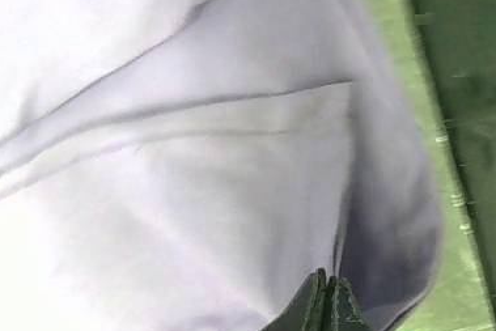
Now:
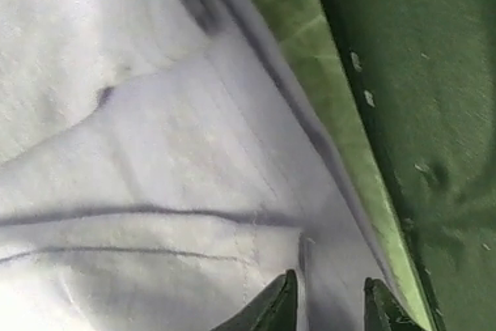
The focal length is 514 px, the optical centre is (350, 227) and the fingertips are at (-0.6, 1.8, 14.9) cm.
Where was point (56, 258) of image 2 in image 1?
[152, 146]
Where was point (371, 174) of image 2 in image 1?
[418, 82]
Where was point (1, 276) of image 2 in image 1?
[107, 163]
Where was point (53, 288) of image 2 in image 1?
[151, 174]
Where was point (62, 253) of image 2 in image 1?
[156, 141]
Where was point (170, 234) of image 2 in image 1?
[247, 117]
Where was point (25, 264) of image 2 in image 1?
[127, 153]
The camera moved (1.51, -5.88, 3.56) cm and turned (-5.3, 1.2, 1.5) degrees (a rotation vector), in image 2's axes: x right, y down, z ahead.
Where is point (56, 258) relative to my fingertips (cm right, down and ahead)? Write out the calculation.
Same point in image 1: (152, 146)
Lens distortion: small
Without the rotation = (152, 146) rotated by (5.3, -1.2, -1.5) degrees = (133, 101)
Disparity in y = 101 - 258 = -157 px
Pixels from centre = 101 - 227 = -126 px
Depth = (focal length · move down - pixels from centre · move ahead) / disparity = (514 · (-5.88) - (-126) · 3.56) / (-157) = (-3022.32 - (-448.56)) / (-157) = -2573.76 / (-157) = 16.4 cm
Right of the camera = (x - centre x) · depth / focal length = (56 - 350) · 16.4 / 514 = -9.4 cm
Down from the camera = (y - centre y) · depth / focal length = (258 - 227) · 16.4 / 514 = 1.0 cm
Offset = (right, down, depth) - fingertips = (-9.4, 1.0, 16.4) - (-0.6, 1.8, 14.9) = (-8.8, -0.8, 1.5) cm
Would the fingertips close on that exact spot? no
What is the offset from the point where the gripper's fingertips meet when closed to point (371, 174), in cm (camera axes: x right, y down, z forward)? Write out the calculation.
Same point in image 1: (418, 82)
Lens distortion: small
Without the rotation = (418, 82) rotated by (5.3, -1.2, -1.5) degrees = (404, 28)
Disparity in y = 28 - 174 = -146 px
Pixels from centre = 28 - 227 = -199 px
Depth = (focal length · move down - pixels from centre · move ahead) / disparity = (514 · (-5.88) - (-199) · 3.56) / (-146) = (-3022.32 - (-708.44)) / (-146) = -2313.88 / (-146) = 15.8 cm
Right of the camera = (x - centre x) · depth / focal length = (371 - 350) · 15.8 / 514 = 0.6 cm
Down from the camera = (y - centre y) · depth / focal length = (174 - 227) · 15.8 / 514 = -1.6 cm
Offset = (right, down, depth) - fingertips = (0.6, -1.6, 15.8) - (-0.6, 1.8, 14.9) = (1.2, -3.4, 0.9) cm
Would the fingertips close on that exact spot? no
